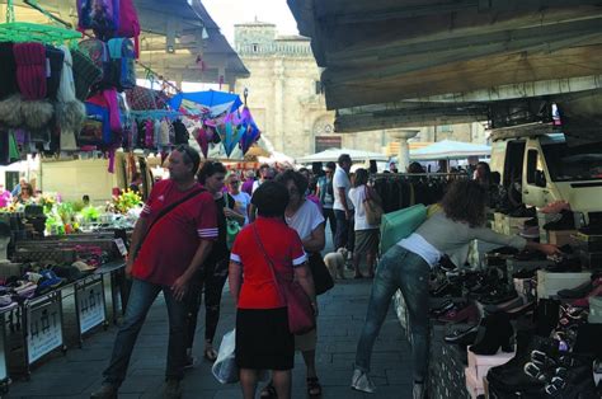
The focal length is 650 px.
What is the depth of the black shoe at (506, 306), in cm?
408.2
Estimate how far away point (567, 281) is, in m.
4.141
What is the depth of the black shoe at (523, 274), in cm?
463.3
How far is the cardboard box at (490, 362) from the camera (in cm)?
312.9
